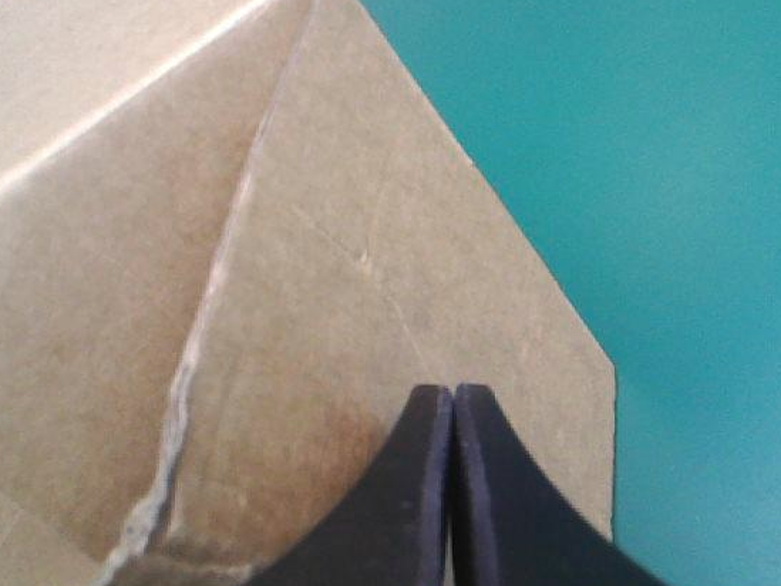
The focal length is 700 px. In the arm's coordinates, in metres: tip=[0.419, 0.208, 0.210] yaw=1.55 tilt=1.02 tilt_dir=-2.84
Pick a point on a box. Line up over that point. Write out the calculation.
Box: at (251, 241)
Going straight down, the gripper lands at: (636, 560)
Offset right in the picture: about -0.012 m
Offset up in the picture: about 0.017 m
Picture right, in the arm's axes = (cos(yaw), sin(yaw)) = (cos(1.55), sin(1.55)) = (0.021, 1.000)
Picture up, in the arm's axes = (-sin(yaw), cos(yaw)) = (-1.000, 0.021)
Move = offset right * picture right + offset up * picture up = -0.012 * (0.021, 1.000) + 0.017 * (-1.000, 0.021) = (-0.017, -0.012) m
Target = tip + move = (0.419, 0.208) + (-0.017, -0.012) = (0.402, 0.196) m
Distance to move = sqrt((-0.017)^2 + (-0.012)^2) = 0.021 m
Lined up already (within 0.02 m)? 0.021 >= 0.02, so no
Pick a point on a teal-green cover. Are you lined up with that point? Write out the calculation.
Teal-green cover: at (677, 111)
Going straight down, the gripper lands at: (636, 560)
Offset right in the picture: about 0.040 m
Offset up in the picture: about 0.170 m
Picture right, in the arm's axes = (cos(yaw), sin(yaw)) = (cos(1.55), sin(1.55)) = (0.021, 1.000)
Picture up, in the arm's axes = (-sin(yaw), cos(yaw)) = (-1.000, 0.021)
Move = offset right * picture right + offset up * picture up = 0.040 * (0.021, 1.000) + 0.170 * (-1.000, 0.021) = (-0.169, 0.044) m
Target = tip + move = (0.419, 0.208) + (-0.169, 0.044) = (0.250, 0.252) m
Distance to move = sqrt((-0.169)^2 + 0.044^2) = 0.175 m
Lined up (within 0.02 m)? 0.175 >= 0.02, so no
